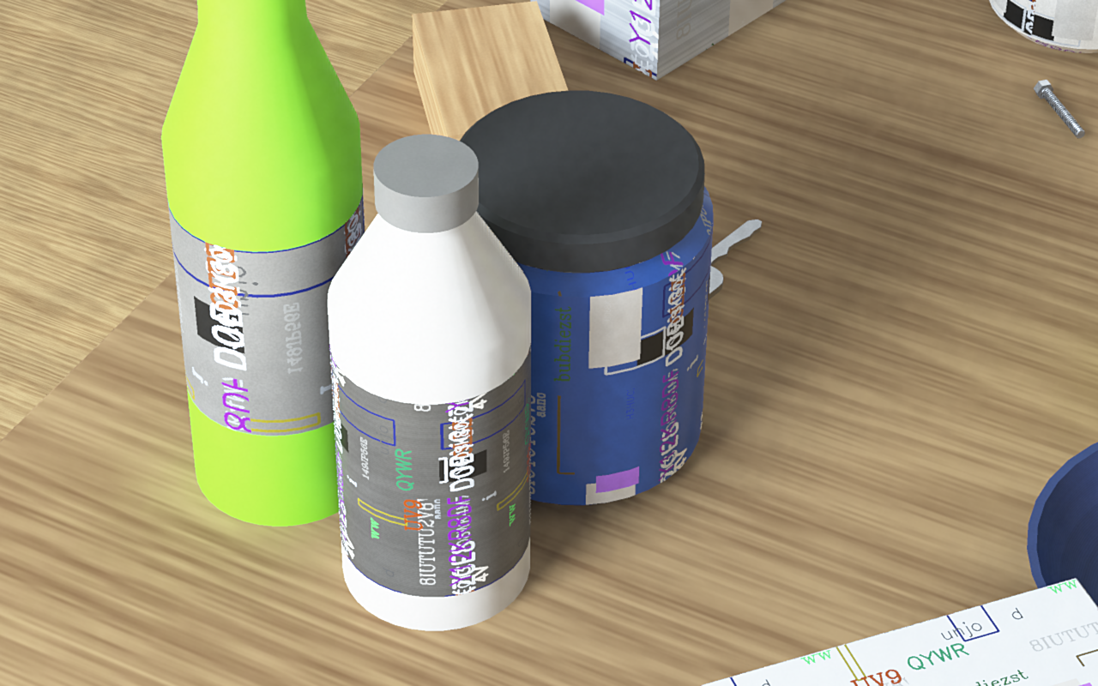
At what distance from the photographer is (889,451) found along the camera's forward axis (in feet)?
3.124

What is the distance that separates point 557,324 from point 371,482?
76mm

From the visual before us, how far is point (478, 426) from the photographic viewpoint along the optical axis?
2.743 feet

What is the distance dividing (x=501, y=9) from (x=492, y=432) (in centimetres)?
30.6

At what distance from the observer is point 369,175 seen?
3.502 feet

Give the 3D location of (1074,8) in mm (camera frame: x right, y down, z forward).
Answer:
(207, -132, 1113)

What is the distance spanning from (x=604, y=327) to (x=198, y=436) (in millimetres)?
142

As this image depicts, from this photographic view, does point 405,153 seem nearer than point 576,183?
Yes

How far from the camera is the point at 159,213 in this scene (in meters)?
2.221

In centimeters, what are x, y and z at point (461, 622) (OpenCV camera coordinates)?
(-2.8, 8.8, 88.7)

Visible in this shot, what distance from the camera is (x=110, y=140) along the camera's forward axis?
229.4cm

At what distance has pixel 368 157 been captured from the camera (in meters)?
1.076

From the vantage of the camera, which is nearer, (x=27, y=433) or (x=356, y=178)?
(x=356, y=178)

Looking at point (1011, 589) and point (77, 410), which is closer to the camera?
point (1011, 589)

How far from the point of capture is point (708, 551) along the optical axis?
0.915 metres

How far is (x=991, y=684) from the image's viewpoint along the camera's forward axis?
30.56 inches

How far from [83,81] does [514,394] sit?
158.0 centimetres
